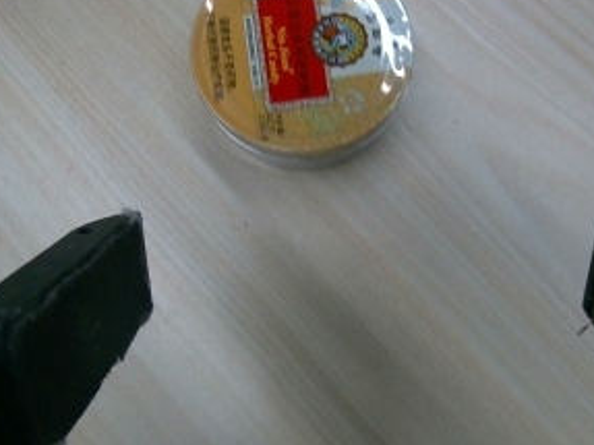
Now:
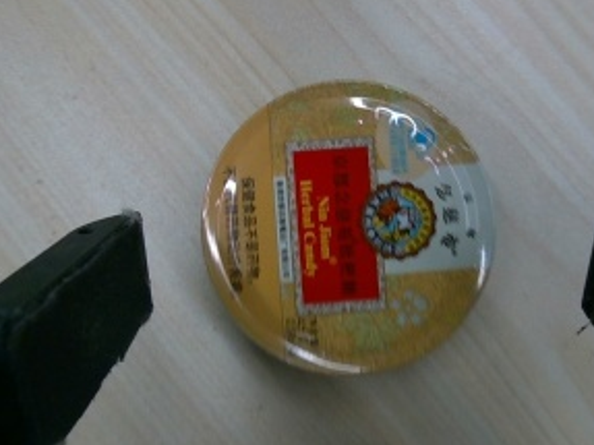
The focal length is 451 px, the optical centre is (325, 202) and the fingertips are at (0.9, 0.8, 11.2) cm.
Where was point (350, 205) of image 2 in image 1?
[301, 31]
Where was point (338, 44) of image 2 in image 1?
out of view
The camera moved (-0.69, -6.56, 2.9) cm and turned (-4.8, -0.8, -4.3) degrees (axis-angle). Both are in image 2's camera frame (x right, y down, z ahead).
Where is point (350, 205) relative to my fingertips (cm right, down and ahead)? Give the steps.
Same point in image 1: (301, 31)
Lens distortion: small
With the camera's turn undone = (301, 31) rotated by (4.8, 0.8, 4.3) degrees = (321, -15)
Shift in y = -15 - 205 = -220 px
Pixels from centre = -15 - 202 = -217 px
Depth = (focal length * move down - pixels from centre * move ahead) / shift = (451 * (-6.56) - (-217) * 2.9) / (-220) = (-2958.56 - (-629.3)) / (-220) = -2329.26 / (-220) = 10.6 cm
Right of the camera = (x - centre x) * depth / focal length = (350 - 325) * 10.6 / 451 = 0.6 cm
Down from the camera = (y - centre y) * depth / focal length = (205 - 202) * 10.6 / 451 = 0.1 cm
Offset = (right, down, depth) - fingertips = (0.6, 0.1, 10.6) - (0.9, 0.8, 11.2) = (-0.3, -0.7, -0.6) cm
Is that point where the fingertips would close? yes
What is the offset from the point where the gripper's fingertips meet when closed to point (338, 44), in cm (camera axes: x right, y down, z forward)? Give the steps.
Same point in image 1: out of view, so can't triangulate
Depth by eye: about 13.0 cm
Right of the camera = (x - centre x) * depth / focal length = (338 - 325) * 13.0 / 451 = 0.4 cm
Down from the camera = (y - centre y) * depth / focal length = (44 - 202) * 13.0 / 451 = -4.6 cm
Offset = (right, down, depth) - fingertips = (0.4, -4.6, 13.0) - (0.9, 0.8, 11.2) = (-0.5, -5.4, 1.8) cm
Is that point where the fingertips would close? no
